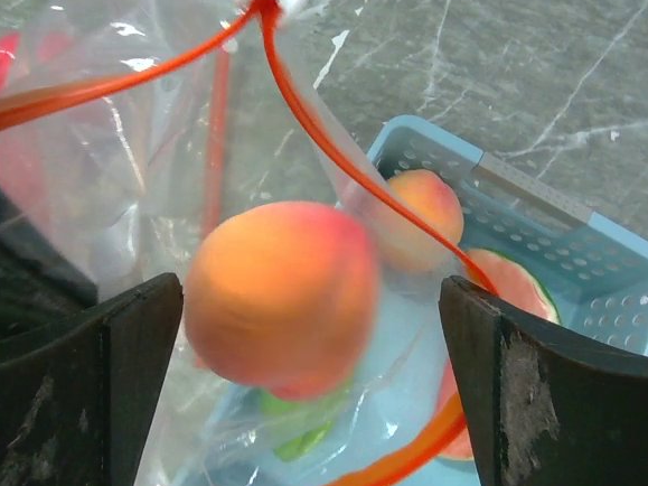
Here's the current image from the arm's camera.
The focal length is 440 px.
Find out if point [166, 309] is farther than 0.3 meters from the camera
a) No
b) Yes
a)
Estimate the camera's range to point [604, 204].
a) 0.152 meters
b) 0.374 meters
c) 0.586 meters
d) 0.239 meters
b)
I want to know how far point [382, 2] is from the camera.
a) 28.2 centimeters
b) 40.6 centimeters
b)
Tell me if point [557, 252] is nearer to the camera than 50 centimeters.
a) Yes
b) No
a)
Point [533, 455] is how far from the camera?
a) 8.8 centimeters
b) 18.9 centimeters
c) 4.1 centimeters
a)
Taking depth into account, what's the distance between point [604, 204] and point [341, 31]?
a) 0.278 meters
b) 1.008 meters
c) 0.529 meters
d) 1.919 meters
a)
